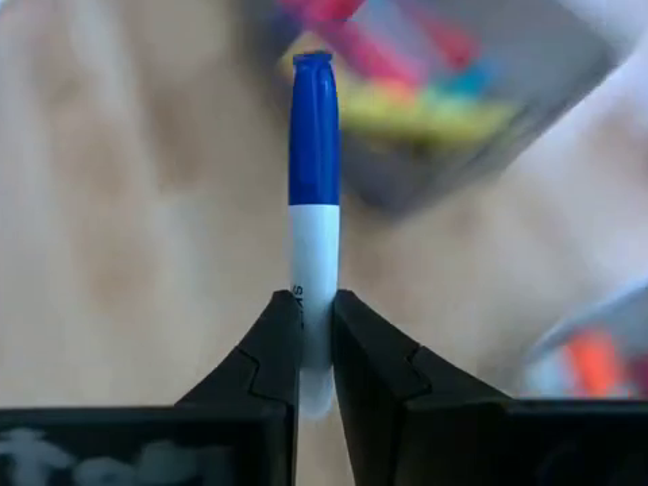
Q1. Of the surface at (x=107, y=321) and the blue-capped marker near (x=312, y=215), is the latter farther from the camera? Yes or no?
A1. no

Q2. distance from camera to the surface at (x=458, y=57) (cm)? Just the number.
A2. 27.6

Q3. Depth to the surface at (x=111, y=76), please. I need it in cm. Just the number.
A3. 27.3

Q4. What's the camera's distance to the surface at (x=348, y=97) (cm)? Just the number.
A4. 24.9

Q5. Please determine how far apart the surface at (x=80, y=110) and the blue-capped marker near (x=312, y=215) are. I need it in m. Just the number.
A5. 0.233

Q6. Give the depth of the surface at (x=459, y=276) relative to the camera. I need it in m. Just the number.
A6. 0.242

